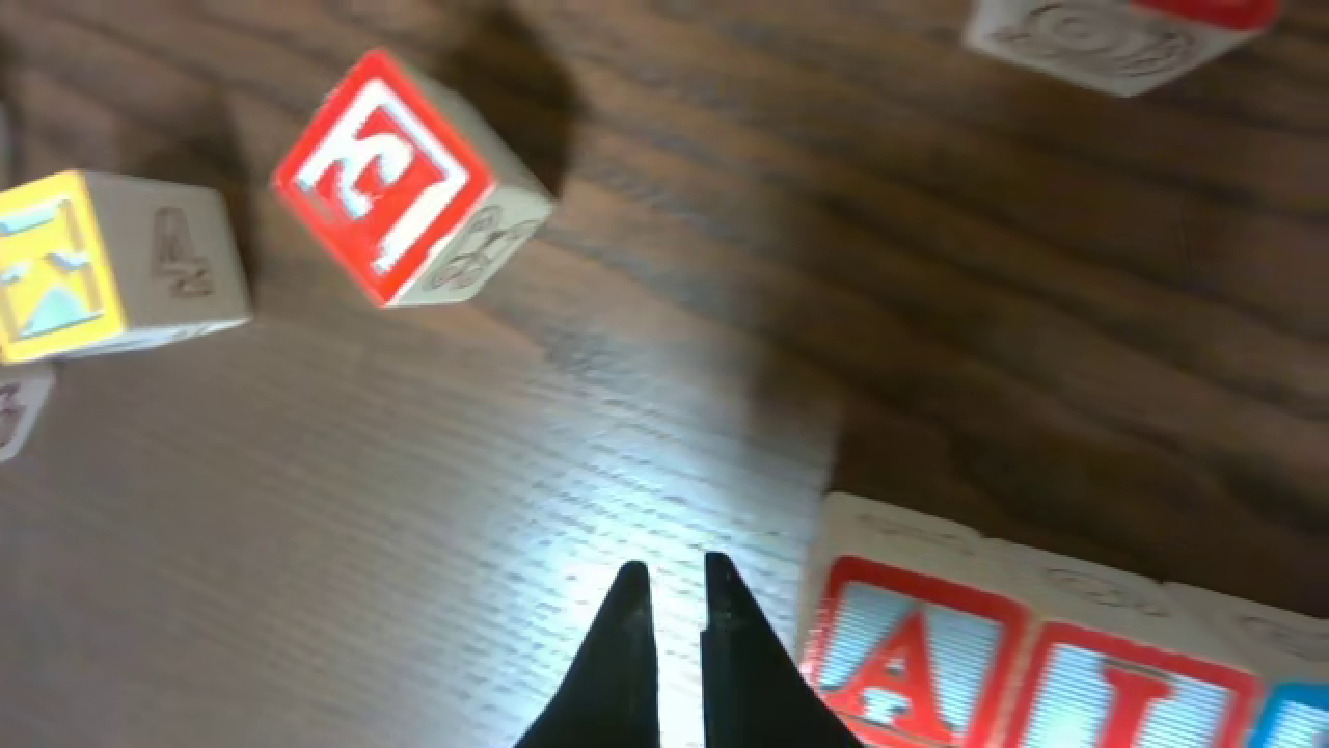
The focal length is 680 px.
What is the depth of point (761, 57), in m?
0.121
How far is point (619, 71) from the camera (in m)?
0.127
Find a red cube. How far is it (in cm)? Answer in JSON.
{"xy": [395, 177], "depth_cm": 10.6}
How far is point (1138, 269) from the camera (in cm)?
11.4
